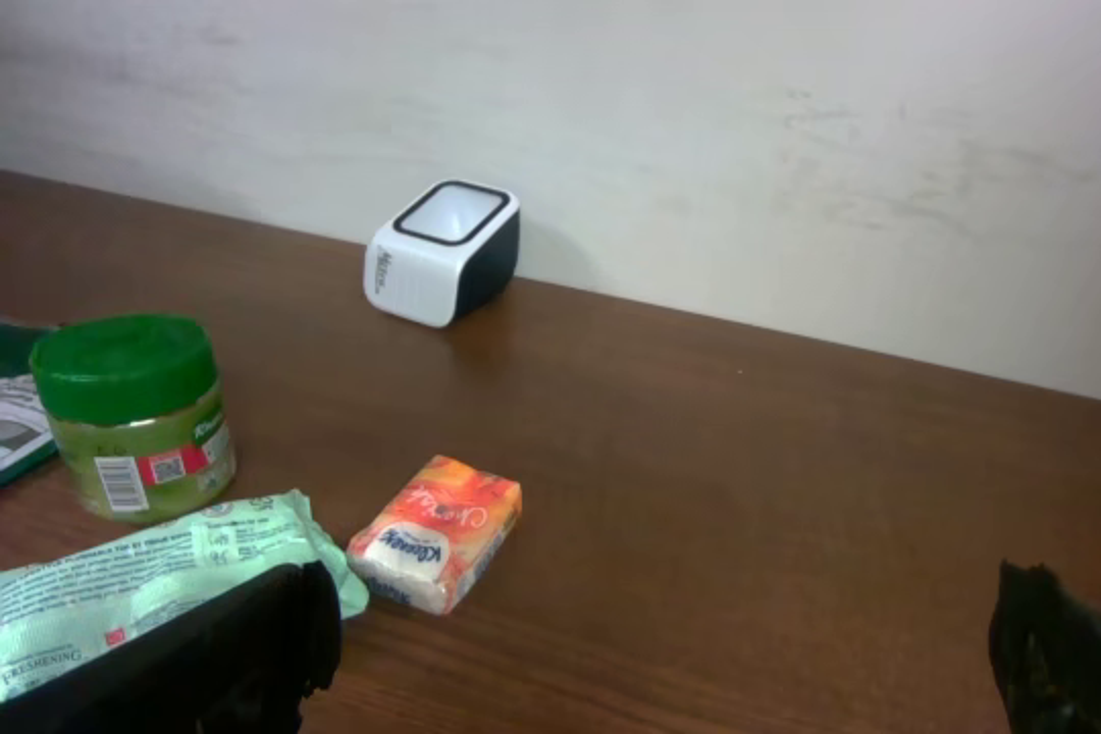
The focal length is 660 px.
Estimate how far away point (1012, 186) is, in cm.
53.6
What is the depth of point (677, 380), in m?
0.521
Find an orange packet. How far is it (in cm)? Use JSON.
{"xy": [423, 549], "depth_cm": 29.7}
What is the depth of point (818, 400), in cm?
52.3
